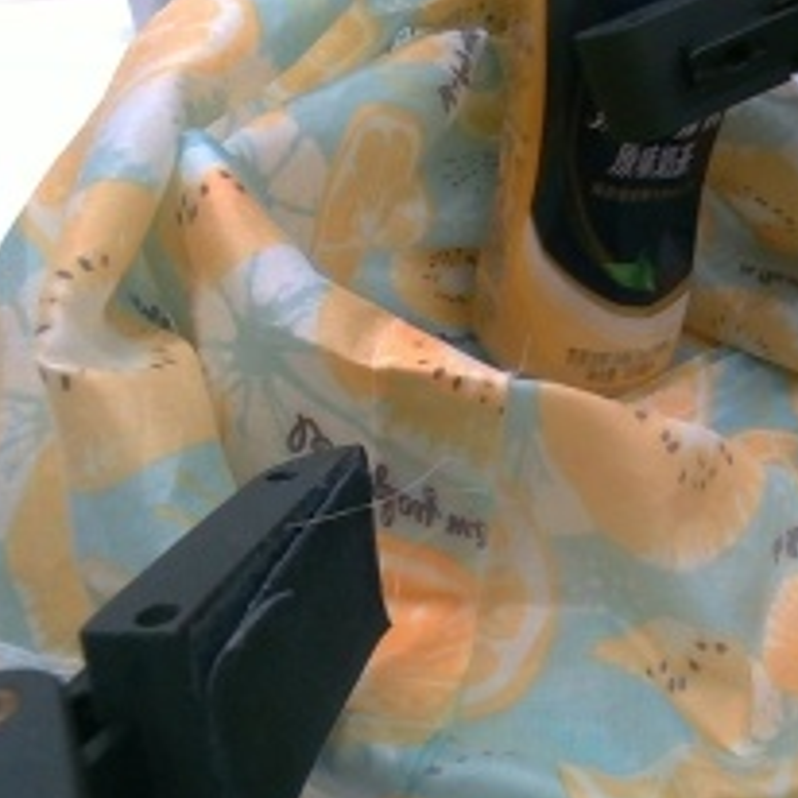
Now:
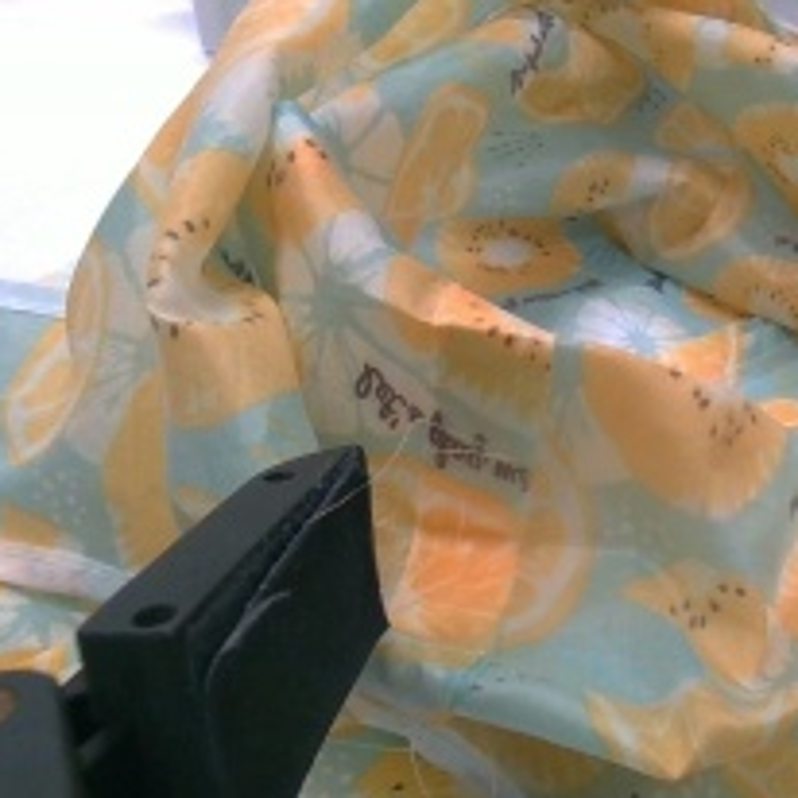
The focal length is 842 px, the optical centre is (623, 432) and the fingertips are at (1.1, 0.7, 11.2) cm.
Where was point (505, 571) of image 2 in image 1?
[462, 636]
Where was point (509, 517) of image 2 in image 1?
[464, 576]
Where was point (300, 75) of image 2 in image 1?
[209, 101]
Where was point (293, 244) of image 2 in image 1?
[211, 286]
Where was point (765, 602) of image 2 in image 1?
[749, 656]
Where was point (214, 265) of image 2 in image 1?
[122, 309]
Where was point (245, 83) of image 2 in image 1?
[146, 109]
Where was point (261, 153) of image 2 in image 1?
[168, 184]
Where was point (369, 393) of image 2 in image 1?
[304, 446]
